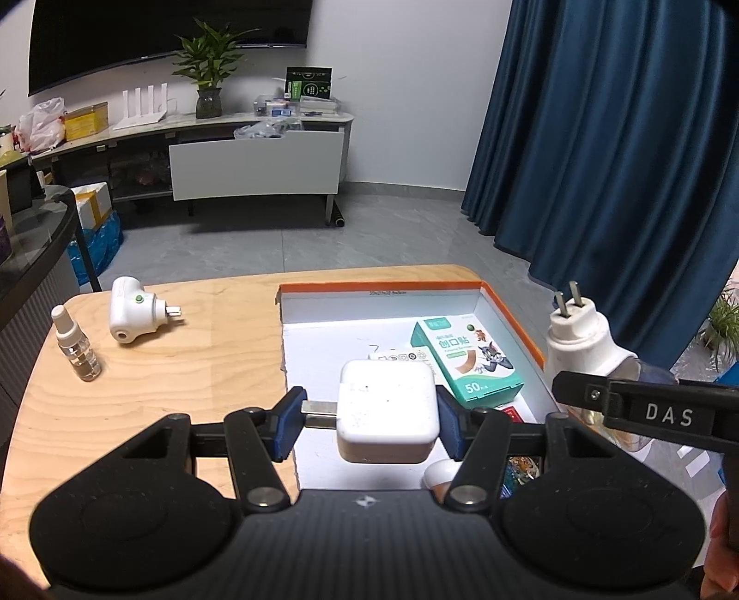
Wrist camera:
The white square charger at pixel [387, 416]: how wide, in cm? ~3.9 cm.
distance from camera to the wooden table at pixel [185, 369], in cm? ~28.5 cm.
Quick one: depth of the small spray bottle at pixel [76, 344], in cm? ~23.0 cm.
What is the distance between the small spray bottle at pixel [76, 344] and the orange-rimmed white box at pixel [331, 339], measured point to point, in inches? ~10.1 in.
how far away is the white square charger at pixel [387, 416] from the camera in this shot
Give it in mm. ~126 mm.
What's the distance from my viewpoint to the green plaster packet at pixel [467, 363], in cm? ~29.7 cm.
